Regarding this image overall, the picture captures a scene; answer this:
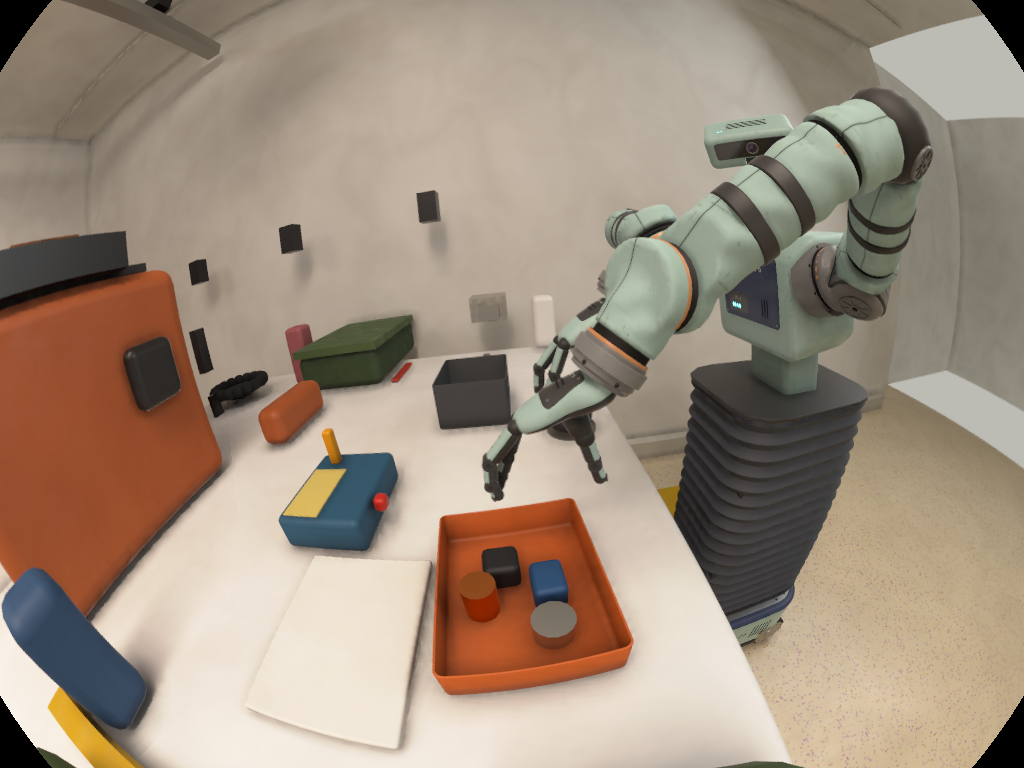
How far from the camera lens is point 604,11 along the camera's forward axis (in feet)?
3.77

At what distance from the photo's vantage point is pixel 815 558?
40.00 inches

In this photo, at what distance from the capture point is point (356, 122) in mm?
1376

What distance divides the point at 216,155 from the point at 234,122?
22.8 centimetres

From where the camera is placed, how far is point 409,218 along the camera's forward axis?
157.5 cm

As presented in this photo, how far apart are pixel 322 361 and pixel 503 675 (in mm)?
1242

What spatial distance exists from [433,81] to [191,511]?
1.98 metres

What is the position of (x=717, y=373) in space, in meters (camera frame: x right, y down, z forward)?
(0.480, -0.025, 0.751)

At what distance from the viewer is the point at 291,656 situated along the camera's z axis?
0.29 meters

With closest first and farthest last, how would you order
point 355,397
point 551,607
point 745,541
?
point 551,607 < point 745,541 < point 355,397

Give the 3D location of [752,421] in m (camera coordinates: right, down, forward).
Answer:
(0.437, 0.068, 0.554)

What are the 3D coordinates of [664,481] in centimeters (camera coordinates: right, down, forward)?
(80.4, 51.4, 174.4)

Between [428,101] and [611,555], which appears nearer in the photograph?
[611,555]

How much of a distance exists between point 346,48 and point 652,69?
1639 mm

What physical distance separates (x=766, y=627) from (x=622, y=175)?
1.95 meters

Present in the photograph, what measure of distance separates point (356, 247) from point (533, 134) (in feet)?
3.39

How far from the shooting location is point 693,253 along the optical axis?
22.9 centimetres

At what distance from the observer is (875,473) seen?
52.12 inches

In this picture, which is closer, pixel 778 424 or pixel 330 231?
pixel 778 424

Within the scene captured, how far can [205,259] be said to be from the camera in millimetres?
1424

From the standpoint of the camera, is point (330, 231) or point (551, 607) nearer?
point (551, 607)

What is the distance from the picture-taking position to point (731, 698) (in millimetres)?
220

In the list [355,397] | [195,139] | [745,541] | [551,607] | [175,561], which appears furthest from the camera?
[195,139]
